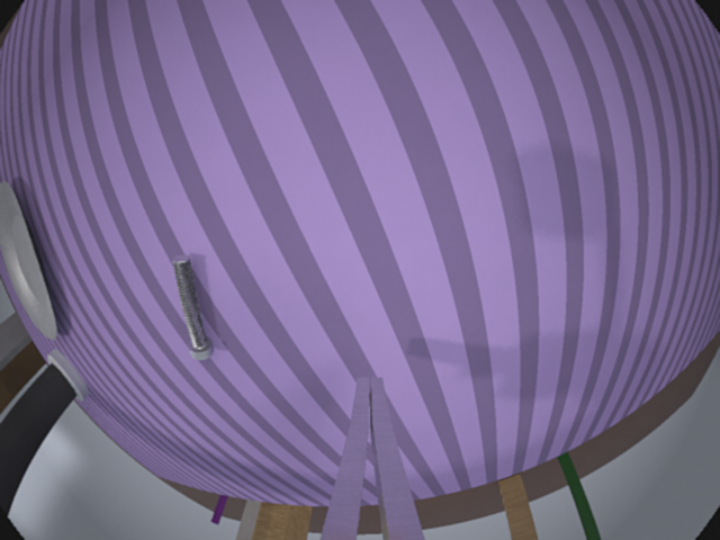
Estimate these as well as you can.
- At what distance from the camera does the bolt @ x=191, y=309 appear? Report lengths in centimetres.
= 12.0
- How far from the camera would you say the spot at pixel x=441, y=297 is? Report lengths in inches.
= 4.8
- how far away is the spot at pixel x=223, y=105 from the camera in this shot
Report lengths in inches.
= 3.5
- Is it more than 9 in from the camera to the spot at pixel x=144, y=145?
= no
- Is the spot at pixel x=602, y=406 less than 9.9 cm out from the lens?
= no
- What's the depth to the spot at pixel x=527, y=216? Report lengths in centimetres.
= 10.3
